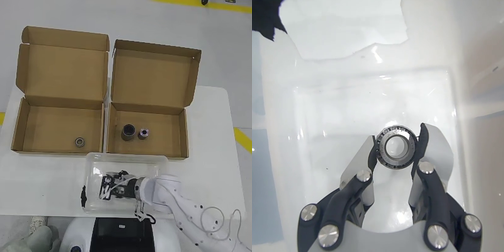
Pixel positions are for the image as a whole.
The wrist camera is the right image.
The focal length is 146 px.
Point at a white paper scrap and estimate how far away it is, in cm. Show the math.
Position in the image: (346, 24)
Edge pixels: (286, 30), (402, 13)
Size in pixels = √((402 - 286)² + (30 - 13)²) = 117 px
Real size ≈ 6.7 cm
Distance = focal length × real size / size in pixels = 146 × 6.7 / 117 = 8.4 cm
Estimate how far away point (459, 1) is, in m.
0.076
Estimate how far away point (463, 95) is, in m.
0.148
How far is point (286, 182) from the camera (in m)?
0.146
